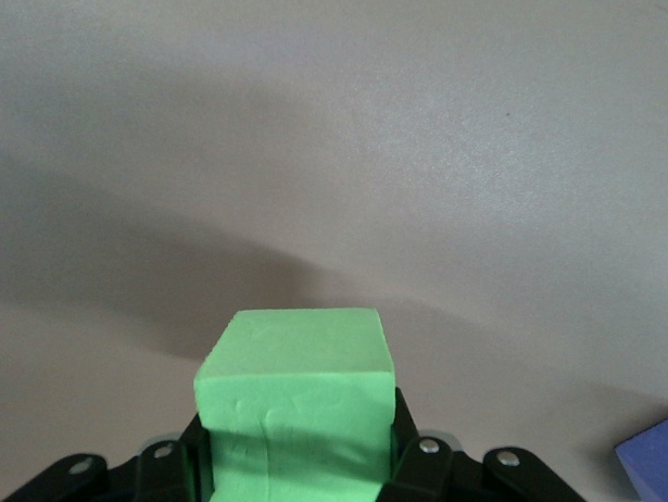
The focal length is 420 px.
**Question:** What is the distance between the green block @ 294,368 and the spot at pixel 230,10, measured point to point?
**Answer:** 16.2 centimetres

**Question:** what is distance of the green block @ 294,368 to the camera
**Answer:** 12.3 centimetres

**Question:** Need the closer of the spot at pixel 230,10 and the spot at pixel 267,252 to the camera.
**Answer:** the spot at pixel 230,10

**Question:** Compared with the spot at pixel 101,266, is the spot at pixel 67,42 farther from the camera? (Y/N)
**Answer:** N

